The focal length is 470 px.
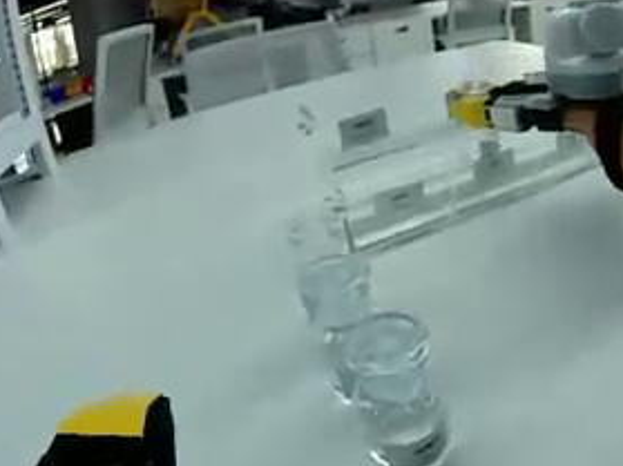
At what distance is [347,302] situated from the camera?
0.831ft

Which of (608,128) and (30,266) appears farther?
(30,266)

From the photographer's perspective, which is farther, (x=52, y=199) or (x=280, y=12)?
(x=280, y=12)

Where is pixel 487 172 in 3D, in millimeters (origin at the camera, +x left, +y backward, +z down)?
(-178, -453, -60)

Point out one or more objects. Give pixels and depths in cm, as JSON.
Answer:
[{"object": "smooth white desk", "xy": [592, 299], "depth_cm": 30.4}]

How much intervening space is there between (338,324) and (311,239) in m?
0.072

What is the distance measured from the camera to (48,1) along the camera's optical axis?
4.529m

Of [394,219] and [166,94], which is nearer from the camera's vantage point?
[394,219]

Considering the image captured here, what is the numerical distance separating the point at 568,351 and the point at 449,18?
277.2cm

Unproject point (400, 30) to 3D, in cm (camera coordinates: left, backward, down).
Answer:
(-48.7, -253.1, -117.7)

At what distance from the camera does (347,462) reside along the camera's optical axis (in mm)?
251

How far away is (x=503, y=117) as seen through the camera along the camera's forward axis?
37.8cm

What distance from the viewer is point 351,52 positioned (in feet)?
8.270

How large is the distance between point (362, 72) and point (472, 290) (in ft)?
3.231

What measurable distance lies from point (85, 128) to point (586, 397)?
2965mm

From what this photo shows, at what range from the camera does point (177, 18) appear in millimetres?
2486

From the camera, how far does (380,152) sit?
464mm

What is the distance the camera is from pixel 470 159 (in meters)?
0.454
